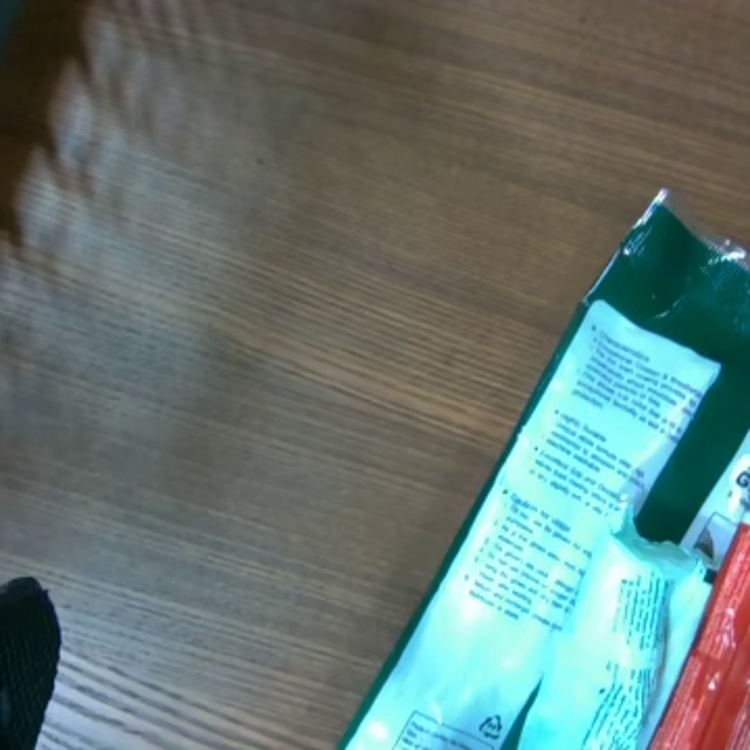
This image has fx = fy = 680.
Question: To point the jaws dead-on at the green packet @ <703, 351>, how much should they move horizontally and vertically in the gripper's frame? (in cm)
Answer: Move 10.5 centimeters right and 2.6 centimeters down.

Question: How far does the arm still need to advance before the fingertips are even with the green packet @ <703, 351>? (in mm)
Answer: Something like 154 millimeters.

